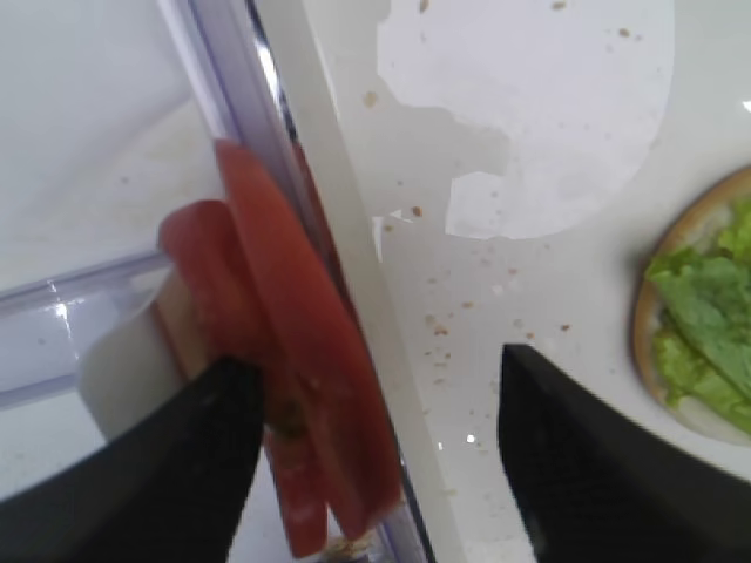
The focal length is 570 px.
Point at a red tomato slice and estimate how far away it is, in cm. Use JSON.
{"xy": [319, 337], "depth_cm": 10.0}
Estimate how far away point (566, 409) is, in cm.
8.9
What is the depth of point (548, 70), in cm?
14.6
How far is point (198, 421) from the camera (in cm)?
8.7
